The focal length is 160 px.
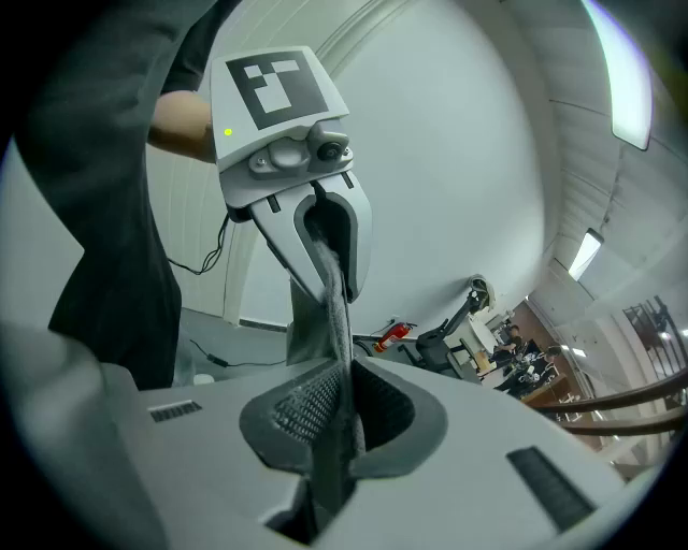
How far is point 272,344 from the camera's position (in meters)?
1.140

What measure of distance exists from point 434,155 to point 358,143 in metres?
0.400

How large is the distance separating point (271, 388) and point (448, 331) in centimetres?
156.9

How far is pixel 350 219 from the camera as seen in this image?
138mm

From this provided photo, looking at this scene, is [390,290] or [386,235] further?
[390,290]

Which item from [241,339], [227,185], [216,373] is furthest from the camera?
[241,339]

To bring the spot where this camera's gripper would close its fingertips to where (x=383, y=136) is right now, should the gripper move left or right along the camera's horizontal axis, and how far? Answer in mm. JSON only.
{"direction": "right", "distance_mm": 159}

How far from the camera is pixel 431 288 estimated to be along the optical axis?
1.299 metres

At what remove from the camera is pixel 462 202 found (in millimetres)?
836

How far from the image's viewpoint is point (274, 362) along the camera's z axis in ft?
3.438

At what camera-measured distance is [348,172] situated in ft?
0.428

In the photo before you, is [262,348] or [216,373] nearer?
[216,373]

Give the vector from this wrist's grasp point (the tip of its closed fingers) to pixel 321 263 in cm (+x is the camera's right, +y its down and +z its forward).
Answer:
(-1.5, -6.4, 2.5)

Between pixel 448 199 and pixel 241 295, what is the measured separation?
54.11 inches

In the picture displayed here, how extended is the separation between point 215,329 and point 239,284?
0.501 m

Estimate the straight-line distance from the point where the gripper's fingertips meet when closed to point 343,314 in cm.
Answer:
3.2

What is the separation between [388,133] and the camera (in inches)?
22.47

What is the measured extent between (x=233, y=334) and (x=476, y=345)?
98.88 inches

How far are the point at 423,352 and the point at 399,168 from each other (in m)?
1.502

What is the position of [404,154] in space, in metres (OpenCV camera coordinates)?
(0.265, -0.585, 0.640)

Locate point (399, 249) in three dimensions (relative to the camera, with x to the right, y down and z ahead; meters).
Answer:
(0.318, -0.172, 0.989)

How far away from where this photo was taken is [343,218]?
143 mm

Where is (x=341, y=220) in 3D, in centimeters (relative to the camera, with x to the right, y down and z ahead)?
(-0.7, -5.2, 14.6)

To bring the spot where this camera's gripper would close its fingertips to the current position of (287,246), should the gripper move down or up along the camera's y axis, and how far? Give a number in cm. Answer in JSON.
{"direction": "up", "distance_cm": 7.6}

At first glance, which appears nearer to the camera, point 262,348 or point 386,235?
point 386,235

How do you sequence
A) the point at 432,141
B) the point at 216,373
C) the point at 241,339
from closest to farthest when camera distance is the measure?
the point at 432,141, the point at 216,373, the point at 241,339

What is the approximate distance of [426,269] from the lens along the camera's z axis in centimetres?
114.4
